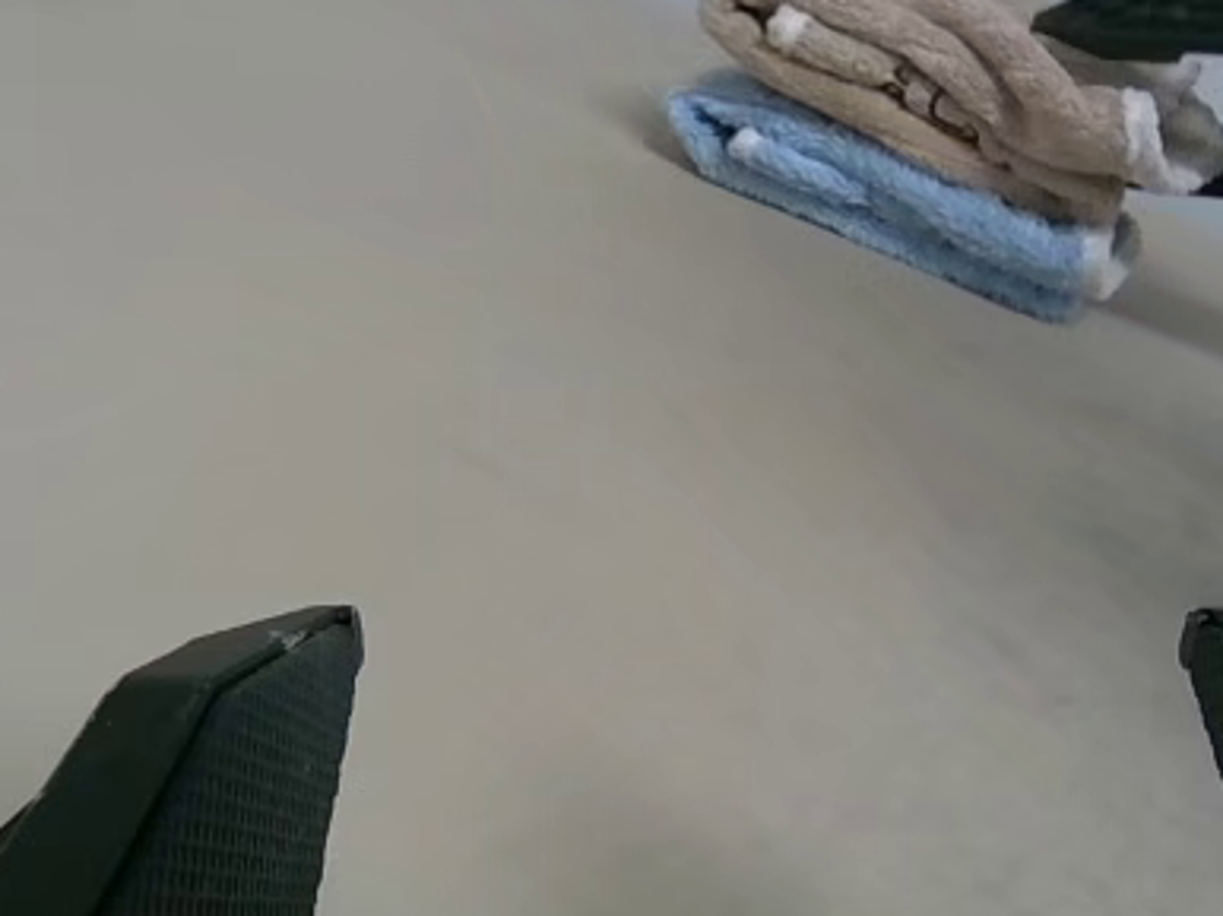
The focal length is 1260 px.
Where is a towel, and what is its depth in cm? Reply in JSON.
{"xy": [752, 144], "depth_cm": 44.3}
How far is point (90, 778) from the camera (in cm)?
6.9
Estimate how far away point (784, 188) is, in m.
0.452
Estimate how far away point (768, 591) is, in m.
0.230
